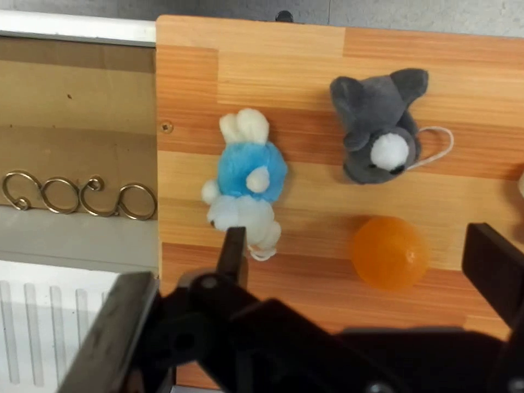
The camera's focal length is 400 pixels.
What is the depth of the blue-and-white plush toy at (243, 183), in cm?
23.0
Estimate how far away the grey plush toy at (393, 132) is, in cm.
21.0
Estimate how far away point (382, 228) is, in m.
0.243
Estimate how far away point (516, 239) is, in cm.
25.1
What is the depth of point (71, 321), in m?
0.294
